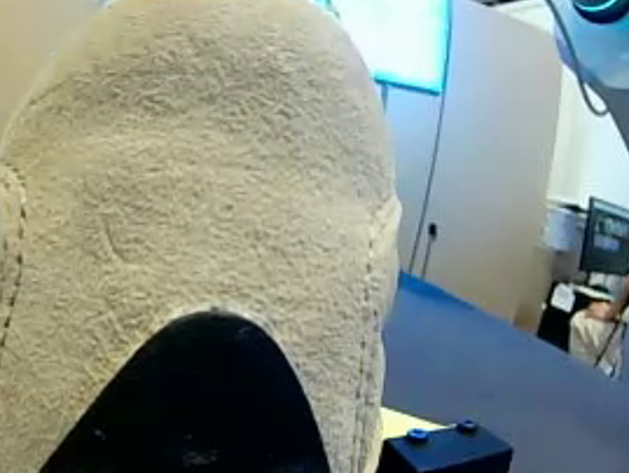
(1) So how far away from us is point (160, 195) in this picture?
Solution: 6.3 cm
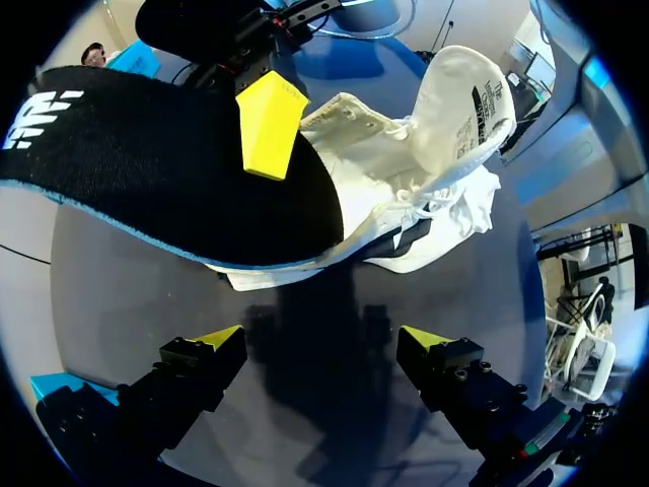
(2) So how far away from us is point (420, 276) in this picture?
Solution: 19.7 cm
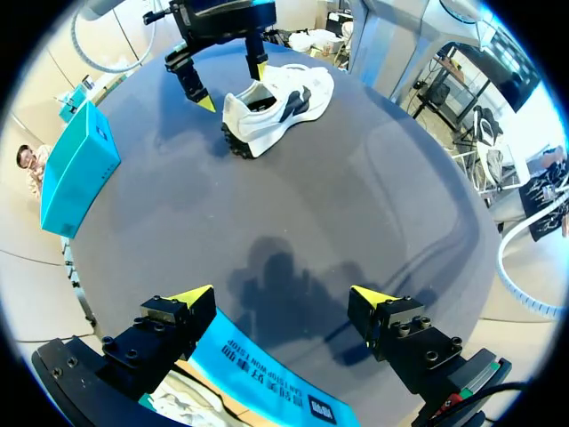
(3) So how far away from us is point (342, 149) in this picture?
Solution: 34.1 cm
